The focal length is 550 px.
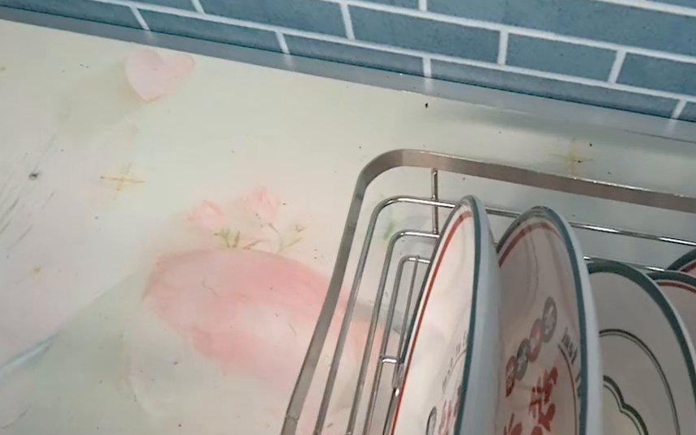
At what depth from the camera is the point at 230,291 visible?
1.316 feet

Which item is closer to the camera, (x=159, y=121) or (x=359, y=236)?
(x=359, y=236)

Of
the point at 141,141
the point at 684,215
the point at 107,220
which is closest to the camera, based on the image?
the point at 684,215

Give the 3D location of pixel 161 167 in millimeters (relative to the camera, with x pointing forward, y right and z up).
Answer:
(457, -128, 33)

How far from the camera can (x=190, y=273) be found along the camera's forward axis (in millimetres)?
412

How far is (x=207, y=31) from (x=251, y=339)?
273 millimetres

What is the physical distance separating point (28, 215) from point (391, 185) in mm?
249

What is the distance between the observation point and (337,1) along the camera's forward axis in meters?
0.446

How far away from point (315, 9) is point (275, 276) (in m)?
0.203

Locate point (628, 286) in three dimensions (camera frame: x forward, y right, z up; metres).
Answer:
(0.203, 0.114, -0.027)

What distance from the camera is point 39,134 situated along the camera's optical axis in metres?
0.488

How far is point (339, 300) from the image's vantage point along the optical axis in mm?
384

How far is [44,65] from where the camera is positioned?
0.521 metres

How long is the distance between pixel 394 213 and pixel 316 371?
4.57 inches

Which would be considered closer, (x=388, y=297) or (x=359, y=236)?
(x=388, y=297)

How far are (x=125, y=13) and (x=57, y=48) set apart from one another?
0.193 feet

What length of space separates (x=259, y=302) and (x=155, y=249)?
8.3 cm

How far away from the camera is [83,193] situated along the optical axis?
0.457 meters

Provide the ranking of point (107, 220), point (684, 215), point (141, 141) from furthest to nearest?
point (141, 141) > point (107, 220) > point (684, 215)

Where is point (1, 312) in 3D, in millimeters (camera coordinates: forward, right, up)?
(422, -210, -58)

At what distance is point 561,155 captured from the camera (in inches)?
15.91

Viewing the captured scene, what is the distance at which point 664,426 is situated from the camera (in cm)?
17.0

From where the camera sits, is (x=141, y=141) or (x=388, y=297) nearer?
(x=388, y=297)
